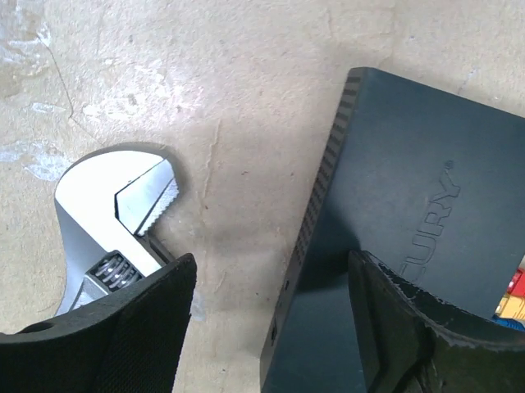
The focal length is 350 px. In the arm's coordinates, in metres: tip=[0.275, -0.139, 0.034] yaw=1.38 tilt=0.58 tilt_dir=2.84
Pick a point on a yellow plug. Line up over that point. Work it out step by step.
Yellow plug: at (521, 309)
Spot straight below the gripper: (275, 236)
Error right in the image ≈ 0.126 m
Error up in the image ≈ -0.038 m
Image right, in the arm's axes = (cos(yaw), sin(yaw)) = (cos(1.38), sin(1.38)) = (0.190, 0.982)
Image up, in the arm's axes = (-sin(yaw), cos(yaw)) = (-0.982, 0.190)
Move = error right × image right + error up × image up = 0.126 × (0.190, 0.982) + (-0.038) × (-0.982, 0.190) = (0.061, 0.117) m
Target = tip + move = (0.275, -0.139) + (0.061, 0.117) = (0.336, -0.022) m
Length of the move = √(0.061² + 0.117²) = 0.132 m
Lined up to begin with (within 0.02 m)? 0.132 ≥ 0.02, so no
